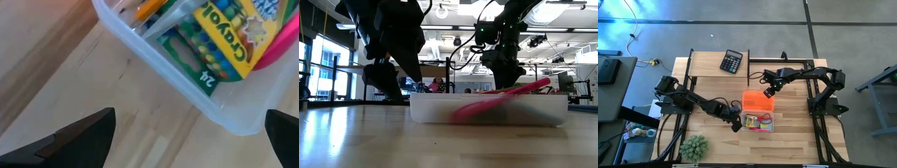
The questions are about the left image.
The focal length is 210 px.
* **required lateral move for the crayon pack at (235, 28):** right
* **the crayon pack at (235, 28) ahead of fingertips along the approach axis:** 4.3 centimeters
